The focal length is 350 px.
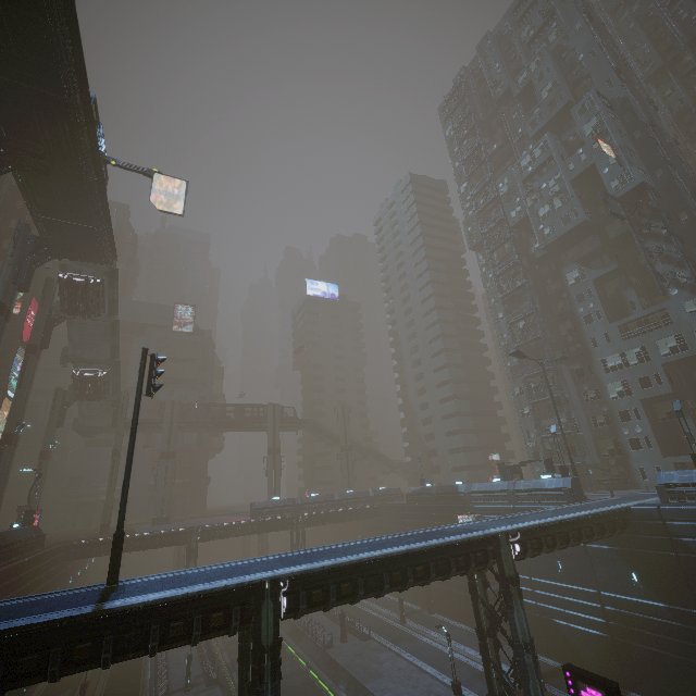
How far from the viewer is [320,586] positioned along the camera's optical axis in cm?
1519

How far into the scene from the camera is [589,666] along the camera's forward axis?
88.5ft

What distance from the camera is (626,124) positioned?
41.1 m

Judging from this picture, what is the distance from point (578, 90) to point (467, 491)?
5442 cm

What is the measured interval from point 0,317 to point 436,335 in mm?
59988

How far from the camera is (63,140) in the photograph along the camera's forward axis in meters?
23.5

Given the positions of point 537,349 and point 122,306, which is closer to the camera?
point 537,349

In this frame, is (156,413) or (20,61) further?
(156,413)

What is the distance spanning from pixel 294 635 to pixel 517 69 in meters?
87.2

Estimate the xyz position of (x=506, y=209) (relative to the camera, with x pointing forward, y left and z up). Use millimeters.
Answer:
(51906, -23601, 20681)

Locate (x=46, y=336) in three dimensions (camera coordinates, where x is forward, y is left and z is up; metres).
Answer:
(37.28, 32.33, 1.22)

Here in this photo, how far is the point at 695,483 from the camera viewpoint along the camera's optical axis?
22.9 meters

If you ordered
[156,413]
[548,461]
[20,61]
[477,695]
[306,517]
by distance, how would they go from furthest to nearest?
1. [156,413]
2. [306,517]
3. [548,461]
4. [477,695]
5. [20,61]

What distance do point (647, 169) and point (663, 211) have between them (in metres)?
6.46

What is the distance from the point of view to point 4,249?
133 ft

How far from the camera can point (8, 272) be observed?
2916 cm

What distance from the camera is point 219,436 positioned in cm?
7362

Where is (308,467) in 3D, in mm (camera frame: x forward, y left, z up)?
(79938, 9118, -27354)

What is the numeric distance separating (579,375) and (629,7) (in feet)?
246

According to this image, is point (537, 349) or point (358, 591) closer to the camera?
point (358, 591)

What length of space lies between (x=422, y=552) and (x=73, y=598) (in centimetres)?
1427

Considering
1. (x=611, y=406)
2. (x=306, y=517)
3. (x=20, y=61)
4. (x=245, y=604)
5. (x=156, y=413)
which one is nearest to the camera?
(x=245, y=604)

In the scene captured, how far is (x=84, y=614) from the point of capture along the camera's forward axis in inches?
416
